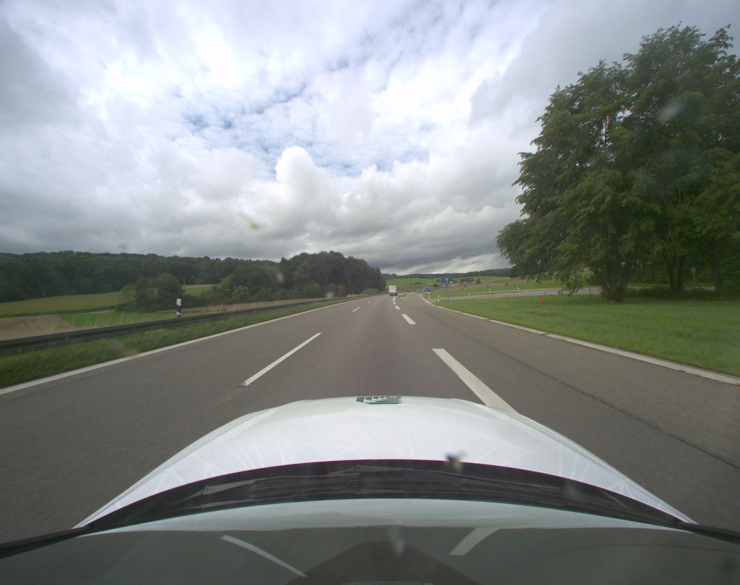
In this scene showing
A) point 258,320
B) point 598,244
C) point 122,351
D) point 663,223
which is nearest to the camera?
point 122,351

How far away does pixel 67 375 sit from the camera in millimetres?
5305

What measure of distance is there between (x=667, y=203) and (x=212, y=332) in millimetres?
24934

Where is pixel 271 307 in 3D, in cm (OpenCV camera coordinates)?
(-674, 105, 1793)

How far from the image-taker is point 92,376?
521 cm

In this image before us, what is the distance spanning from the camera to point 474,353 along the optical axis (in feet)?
22.1

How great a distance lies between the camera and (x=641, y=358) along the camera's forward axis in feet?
19.1

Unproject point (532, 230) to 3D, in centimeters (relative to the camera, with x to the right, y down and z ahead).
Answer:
(1164, -445, 2055)

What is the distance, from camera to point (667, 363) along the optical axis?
17.8 ft

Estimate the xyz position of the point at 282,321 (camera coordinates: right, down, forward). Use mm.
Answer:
(-5063, 1642, 15112)

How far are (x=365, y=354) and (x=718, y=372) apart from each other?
6.44 meters

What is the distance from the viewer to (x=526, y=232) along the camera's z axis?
22.4 m

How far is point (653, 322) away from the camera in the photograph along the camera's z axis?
881 centimetres

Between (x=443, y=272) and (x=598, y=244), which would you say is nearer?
(x=598, y=244)

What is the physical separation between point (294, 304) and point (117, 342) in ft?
51.1

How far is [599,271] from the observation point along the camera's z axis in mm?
20305

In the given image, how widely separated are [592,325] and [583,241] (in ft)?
36.2

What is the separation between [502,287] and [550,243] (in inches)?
2463

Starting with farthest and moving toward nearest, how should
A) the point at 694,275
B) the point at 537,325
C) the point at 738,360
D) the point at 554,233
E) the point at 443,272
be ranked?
the point at 694,275, the point at 443,272, the point at 554,233, the point at 537,325, the point at 738,360

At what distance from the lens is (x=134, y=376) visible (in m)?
5.06

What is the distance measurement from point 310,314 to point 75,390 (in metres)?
15.6

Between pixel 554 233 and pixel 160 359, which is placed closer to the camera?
pixel 160 359

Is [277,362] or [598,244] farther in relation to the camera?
[598,244]
